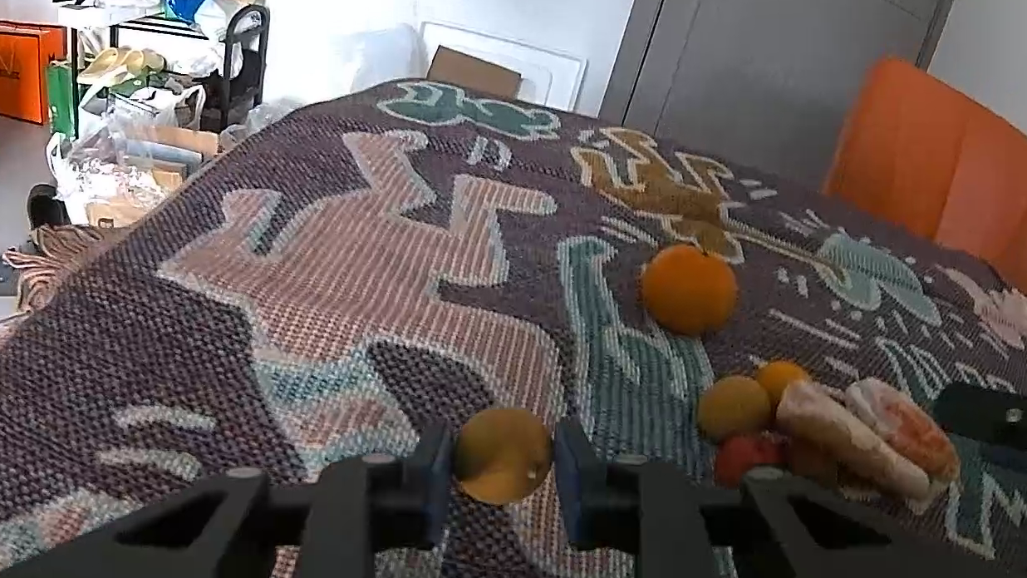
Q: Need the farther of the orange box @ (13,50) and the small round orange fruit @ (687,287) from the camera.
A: My answer is the orange box.
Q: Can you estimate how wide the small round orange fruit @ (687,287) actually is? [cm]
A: It measures about 4.5 centimetres.
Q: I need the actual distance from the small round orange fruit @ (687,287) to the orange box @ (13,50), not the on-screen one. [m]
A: About 2.361 metres, straight-line.
